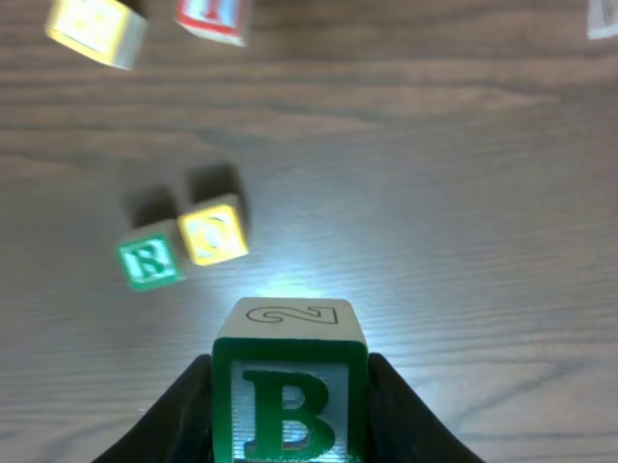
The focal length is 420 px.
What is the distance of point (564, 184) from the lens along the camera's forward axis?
26.6 centimetres

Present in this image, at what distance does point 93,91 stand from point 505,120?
9.47 inches

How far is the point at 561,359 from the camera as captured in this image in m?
0.302

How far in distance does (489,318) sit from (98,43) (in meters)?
0.286

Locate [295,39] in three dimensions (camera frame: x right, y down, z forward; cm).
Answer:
(-0.8, -10.7, 23.2)

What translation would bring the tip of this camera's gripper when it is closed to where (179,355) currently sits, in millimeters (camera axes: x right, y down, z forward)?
(-82, 52, 188)

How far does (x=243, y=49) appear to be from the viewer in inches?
9.13

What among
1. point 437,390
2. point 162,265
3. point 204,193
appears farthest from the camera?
point 437,390

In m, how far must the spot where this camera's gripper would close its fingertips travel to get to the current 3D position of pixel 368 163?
0.181

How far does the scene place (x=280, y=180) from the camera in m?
0.254

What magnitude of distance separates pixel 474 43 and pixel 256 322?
0.730 ft

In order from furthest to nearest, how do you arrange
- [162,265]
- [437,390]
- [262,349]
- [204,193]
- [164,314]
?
[437,390]
[164,314]
[204,193]
[162,265]
[262,349]

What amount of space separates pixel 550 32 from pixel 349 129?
0.122m

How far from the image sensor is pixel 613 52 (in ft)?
0.807

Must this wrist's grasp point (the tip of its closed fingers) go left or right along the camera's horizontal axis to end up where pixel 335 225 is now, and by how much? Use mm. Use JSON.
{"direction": "right", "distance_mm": 23}

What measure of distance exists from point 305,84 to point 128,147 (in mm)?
111

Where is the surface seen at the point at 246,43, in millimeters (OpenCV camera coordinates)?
(-35, -105, 231)

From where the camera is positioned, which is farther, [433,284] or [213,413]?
[433,284]

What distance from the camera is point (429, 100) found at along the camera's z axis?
0.247 metres

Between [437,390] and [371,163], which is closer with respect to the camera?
[371,163]

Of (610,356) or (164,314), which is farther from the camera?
(610,356)

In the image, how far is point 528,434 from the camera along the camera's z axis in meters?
0.318

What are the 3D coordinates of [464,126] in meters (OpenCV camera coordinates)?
(0.091, -0.062, 0.252)

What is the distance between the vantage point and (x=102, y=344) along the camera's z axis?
0.277 m

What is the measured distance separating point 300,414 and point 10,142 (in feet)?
0.833

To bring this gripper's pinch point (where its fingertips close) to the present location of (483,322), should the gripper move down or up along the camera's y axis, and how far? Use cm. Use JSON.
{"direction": "down", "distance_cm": 2.7}

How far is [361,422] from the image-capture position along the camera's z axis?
0.075 meters
